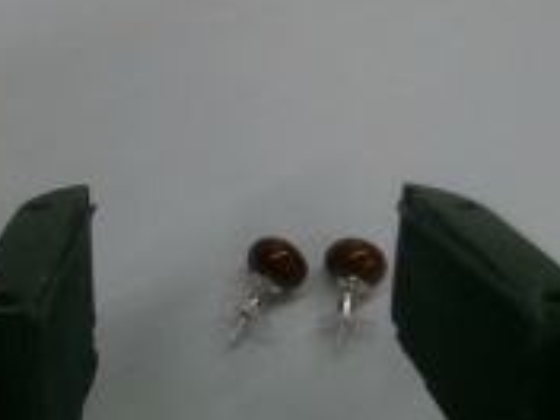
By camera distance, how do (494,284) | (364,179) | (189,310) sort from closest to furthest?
(494,284)
(189,310)
(364,179)

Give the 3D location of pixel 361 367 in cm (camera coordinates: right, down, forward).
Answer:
(1.5, 2.9, 13.3)

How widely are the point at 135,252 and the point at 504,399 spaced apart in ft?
0.255

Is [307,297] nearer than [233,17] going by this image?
Yes

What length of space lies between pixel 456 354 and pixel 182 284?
6.1 centimetres

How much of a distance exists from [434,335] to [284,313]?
0.046 meters

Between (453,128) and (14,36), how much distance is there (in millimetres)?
104

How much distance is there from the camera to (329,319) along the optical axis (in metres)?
0.136

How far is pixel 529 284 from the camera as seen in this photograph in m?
0.078

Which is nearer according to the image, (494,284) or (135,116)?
(494,284)

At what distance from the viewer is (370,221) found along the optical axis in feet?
0.485

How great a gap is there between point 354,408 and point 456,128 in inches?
2.71

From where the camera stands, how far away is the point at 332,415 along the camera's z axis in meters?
0.128

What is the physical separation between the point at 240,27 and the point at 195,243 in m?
0.059

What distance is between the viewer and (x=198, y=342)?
0.424 ft

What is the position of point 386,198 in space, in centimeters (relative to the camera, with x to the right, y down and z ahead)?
(2.2, -0.2, 15.1)

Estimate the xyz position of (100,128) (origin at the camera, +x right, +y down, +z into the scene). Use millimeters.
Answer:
(-40, -18, 148)

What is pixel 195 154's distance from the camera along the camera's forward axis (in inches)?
5.85

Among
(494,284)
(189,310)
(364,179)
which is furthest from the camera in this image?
(364,179)

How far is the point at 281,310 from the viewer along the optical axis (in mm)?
135

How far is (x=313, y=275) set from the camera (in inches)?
5.49

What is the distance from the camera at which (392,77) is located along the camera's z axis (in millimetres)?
167

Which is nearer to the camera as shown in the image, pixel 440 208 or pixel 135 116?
pixel 440 208
